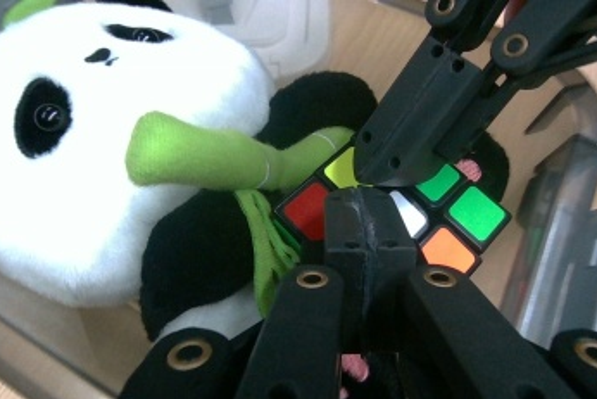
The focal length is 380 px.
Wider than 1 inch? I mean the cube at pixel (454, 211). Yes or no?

No.

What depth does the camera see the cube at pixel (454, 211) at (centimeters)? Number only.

10.2

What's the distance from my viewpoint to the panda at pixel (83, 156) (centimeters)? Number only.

11.7

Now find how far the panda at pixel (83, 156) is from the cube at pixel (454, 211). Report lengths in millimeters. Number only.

113

